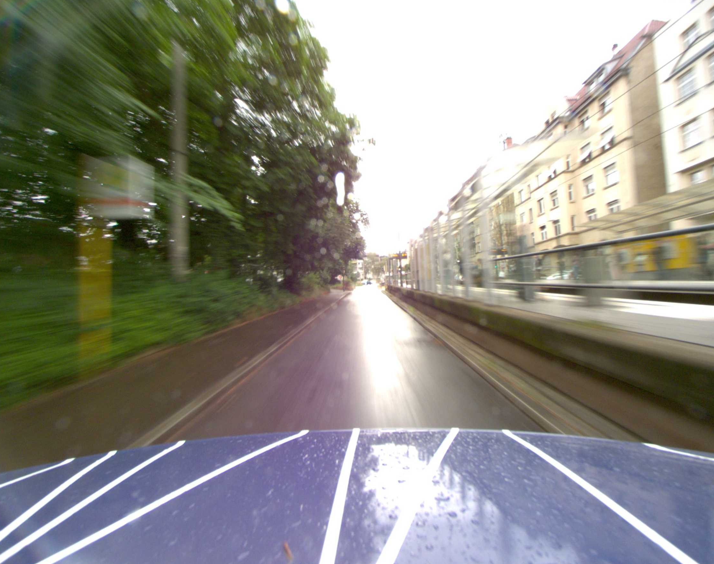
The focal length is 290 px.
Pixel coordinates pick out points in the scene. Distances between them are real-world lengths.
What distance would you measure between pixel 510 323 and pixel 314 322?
7.63 meters

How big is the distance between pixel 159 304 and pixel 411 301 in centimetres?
1107

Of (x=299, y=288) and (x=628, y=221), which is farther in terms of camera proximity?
(x=299, y=288)

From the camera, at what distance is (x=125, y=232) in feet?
63.9

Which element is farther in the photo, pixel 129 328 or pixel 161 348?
pixel 161 348

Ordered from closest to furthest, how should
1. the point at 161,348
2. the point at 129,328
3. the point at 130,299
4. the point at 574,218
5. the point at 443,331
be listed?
the point at 129,328 → the point at 161,348 → the point at 130,299 → the point at 443,331 → the point at 574,218

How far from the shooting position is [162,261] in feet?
77.1

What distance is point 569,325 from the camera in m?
4.04

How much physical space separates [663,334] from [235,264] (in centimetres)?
1223

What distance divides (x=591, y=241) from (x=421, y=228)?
1068 inches

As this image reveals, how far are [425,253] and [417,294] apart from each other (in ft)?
6.81

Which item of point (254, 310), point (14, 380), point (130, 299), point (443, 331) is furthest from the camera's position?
point (254, 310)

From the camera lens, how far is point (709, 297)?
30.1 ft

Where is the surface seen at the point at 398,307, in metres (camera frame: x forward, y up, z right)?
(16.18, -1.44, 2.27)

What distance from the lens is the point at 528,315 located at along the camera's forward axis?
18.1 feet

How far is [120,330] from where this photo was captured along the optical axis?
520 cm

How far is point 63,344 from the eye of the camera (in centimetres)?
432

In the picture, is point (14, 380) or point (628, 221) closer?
point (14, 380)

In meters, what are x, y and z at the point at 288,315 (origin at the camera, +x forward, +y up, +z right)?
(13.26, -1.52, -3.15)

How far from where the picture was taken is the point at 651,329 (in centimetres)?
351

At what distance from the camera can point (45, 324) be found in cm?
448

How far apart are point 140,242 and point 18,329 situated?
19.6 metres

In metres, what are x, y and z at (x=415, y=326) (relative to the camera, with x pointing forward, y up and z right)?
(10.26, -1.56, 2.04)
